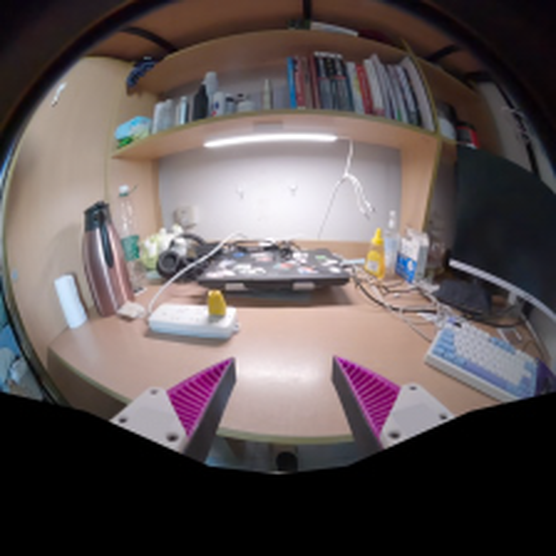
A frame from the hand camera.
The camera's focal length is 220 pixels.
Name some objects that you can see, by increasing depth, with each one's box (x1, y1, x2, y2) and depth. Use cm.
1. white power strip: [149, 303, 238, 340], 37.4 cm
2. yellow plug adapter: [208, 290, 226, 318], 38.0 cm
3. rose gold thermos: [82, 201, 134, 315], 38.9 cm
4. clear plastic bottle: [119, 184, 146, 293], 52.0 cm
5. black laptop with stickers: [196, 248, 350, 290], 53.6 cm
6. yellow glue bottle: [365, 228, 385, 280], 58.8 cm
7. clear plastic bottle: [382, 211, 400, 278], 60.2 cm

